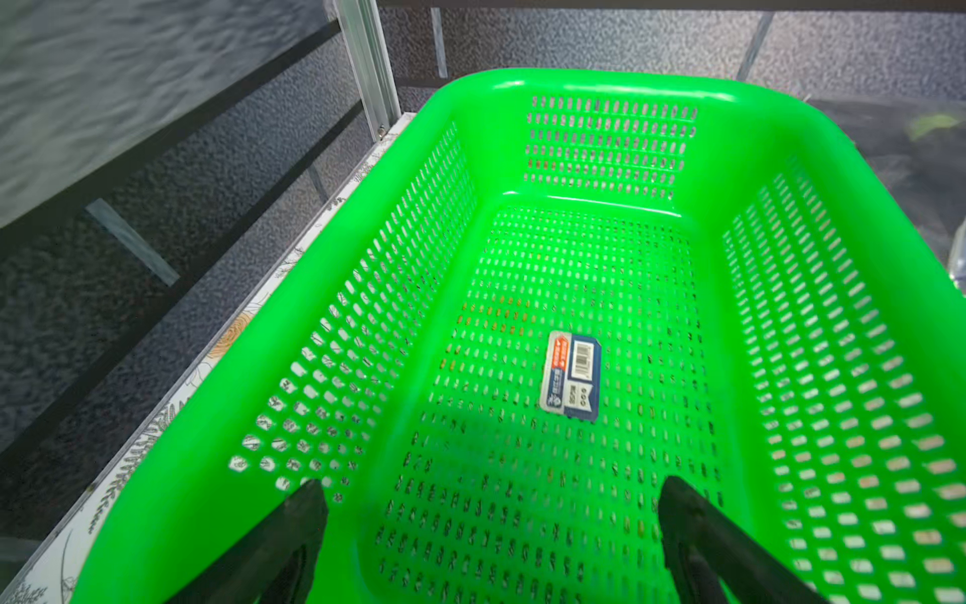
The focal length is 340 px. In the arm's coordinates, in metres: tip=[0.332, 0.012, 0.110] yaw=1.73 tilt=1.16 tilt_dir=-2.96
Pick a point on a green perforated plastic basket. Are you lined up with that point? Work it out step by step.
Green perforated plastic basket: pixel (617, 85)
Where the gripper would land if lowered vertically: (496, 540)
Gap right in the image ≈ 0.100 m
Gap up in the image ≈ 0.261 m
Image right, in the arm's axes = (cos(yaw), sin(yaw)) = (cos(1.73), sin(1.73)) = (-0.159, 0.987)
Image up, in the arm's axes = (-sin(yaw), cos(yaw)) = (-0.987, -0.159)
Move = gap right * image right + gap up * image up = 0.100 * (-0.159, 0.987) + 0.261 * (-0.987, -0.159) = (-0.274, 0.057) m
Target = tip + move = (0.332, 0.012) + (-0.274, 0.057) = (0.058, 0.069) m
Distance to move = sqrt((-0.274)^2 + 0.057^2) = 0.280 m
Lined up (within 0.02 m)? 0.280 >= 0.02, so no
